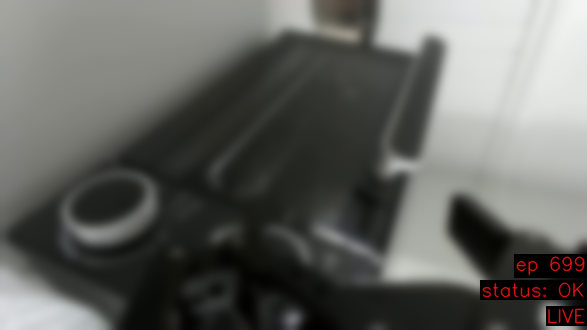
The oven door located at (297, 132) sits 26.9 centimetres from the camera.
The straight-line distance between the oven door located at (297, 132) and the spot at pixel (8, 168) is 18.6 centimetres.
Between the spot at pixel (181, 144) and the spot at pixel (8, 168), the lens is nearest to the spot at pixel (8, 168).
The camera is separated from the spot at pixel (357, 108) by 29.6 centimetres.
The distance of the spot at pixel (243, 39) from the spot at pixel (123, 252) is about 28.5 centimetres.
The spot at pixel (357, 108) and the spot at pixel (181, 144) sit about 15.1 centimetres from each other.
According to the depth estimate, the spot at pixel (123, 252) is 17.2 centimetres from the camera.
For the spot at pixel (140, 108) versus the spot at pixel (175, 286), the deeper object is the spot at pixel (140, 108).
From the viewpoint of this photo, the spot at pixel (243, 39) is 38.3 centimetres away.
